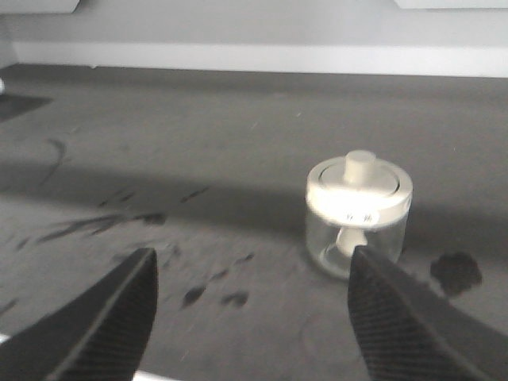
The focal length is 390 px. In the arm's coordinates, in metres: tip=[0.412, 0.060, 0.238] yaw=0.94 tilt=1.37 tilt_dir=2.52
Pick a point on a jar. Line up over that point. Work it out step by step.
Jar: pixel (359, 230)
Spot straight below the gripper: below the picture
Error right in the picture ≈ 0.076 m
Error up in the picture ≈ 0.145 m
Picture right, in the arm's axes = (cos(yaw), sin(yaw)) = (cos(0.94), sin(0.94)) = (0.590, 0.808)
Picture up, in the arm's axes = (-sin(yaw), cos(yaw)) = (-0.808, 0.590)
Move = error right × picture right + error up × picture up = 0.076 × (0.590, 0.808) + 0.145 × (-0.808, 0.590) = (-0.072, 0.147) m
Goal = tip + move = (0.412, 0.060) + (-0.072, 0.147) = (0.340, 0.207) m
Length of the move = √((-0.072)² + 0.147²) = 0.164 m
Lined up to begin with (within 0.02 m)? 0.164 ≥ 0.02, so no
